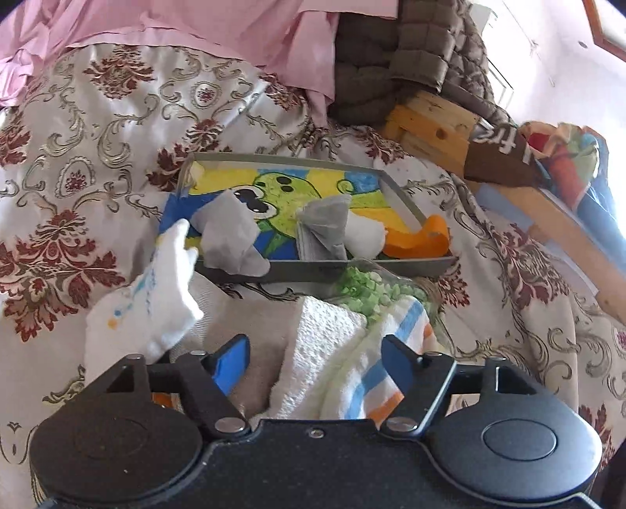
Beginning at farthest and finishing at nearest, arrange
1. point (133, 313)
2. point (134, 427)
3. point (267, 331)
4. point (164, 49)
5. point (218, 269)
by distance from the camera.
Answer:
point (164, 49)
point (218, 269)
point (267, 331)
point (133, 313)
point (134, 427)

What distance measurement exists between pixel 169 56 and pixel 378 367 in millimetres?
676

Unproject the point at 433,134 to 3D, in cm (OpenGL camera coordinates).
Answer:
(27.5, 32.0, -60.0)

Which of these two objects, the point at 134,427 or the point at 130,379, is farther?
the point at 130,379

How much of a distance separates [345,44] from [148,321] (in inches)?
31.83

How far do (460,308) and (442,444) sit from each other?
364 mm

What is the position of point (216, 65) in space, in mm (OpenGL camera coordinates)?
(-224, 458, -511)

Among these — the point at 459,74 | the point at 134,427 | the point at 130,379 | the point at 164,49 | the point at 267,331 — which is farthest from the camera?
the point at 459,74

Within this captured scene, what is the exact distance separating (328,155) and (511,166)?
1.291 feet

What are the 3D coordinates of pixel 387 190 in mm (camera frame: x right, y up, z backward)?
(128, 145, -510)

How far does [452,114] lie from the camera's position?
0.578m

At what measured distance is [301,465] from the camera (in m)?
0.049

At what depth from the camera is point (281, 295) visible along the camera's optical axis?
29.8 centimetres

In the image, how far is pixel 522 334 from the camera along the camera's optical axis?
0.337 metres

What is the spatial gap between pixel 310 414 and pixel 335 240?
0.212 metres

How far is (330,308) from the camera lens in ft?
0.563

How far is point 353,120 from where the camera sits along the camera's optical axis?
70.0 centimetres

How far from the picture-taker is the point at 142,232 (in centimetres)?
29.6

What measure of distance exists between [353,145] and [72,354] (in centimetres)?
63.8

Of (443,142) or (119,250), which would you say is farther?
(443,142)

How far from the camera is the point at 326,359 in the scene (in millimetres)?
158

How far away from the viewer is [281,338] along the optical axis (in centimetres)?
19.0

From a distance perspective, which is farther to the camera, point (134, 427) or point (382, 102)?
point (382, 102)
